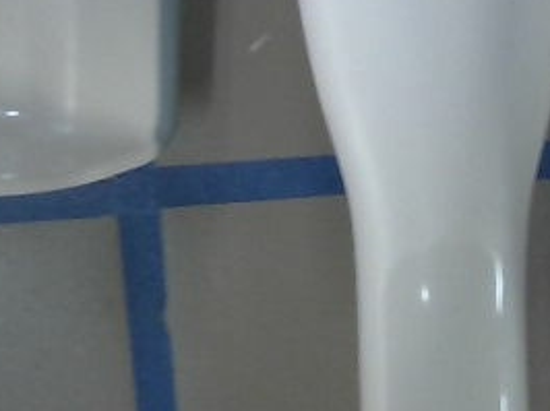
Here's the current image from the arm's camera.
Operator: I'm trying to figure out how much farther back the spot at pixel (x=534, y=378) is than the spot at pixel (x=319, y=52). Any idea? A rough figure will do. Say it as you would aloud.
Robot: Five inches.
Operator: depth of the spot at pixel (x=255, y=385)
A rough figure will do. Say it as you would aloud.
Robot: Ten inches.
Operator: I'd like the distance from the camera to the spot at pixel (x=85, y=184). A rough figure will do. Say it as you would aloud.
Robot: Nine inches.
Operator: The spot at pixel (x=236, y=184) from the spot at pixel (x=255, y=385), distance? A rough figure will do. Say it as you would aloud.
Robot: Two inches.
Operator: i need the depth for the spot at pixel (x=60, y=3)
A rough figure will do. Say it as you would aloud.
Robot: Nine inches.
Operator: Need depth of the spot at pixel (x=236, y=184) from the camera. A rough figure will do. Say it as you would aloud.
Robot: Nine inches.
